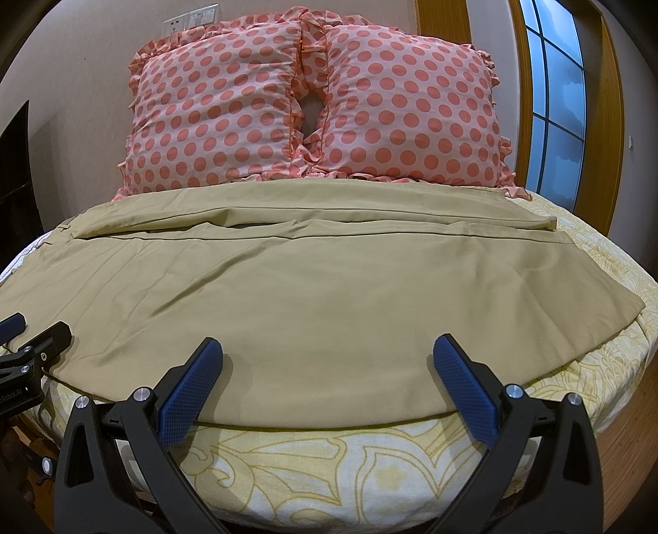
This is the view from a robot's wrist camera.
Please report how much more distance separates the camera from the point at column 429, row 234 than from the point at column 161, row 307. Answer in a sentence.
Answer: The depth offset of the point at column 429, row 234 relative to the point at column 161, row 307 is 83 mm.
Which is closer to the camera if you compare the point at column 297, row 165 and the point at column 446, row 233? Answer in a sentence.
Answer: Out of the point at column 297, row 165 and the point at column 446, row 233, closest to the camera is the point at column 446, row 233.
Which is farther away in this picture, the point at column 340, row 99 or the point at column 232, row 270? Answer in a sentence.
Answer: Checking the point at column 340, row 99 against the point at column 232, row 270, the farther from the camera turns out to be the point at column 340, row 99.
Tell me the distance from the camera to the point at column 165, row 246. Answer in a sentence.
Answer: The scene depth at the point at column 165, row 246 is 212 mm.
